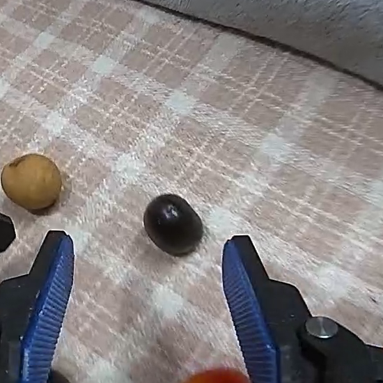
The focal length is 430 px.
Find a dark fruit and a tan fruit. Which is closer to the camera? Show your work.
Dark fruit: at (173, 224), depth: about 15.1 cm
Tan fruit: at (31, 181), depth: about 17.6 cm
Depths: 15.1 < 17.6
Closer: dark fruit
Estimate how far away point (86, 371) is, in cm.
15.1
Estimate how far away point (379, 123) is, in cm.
16.0
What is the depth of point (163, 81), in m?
0.202
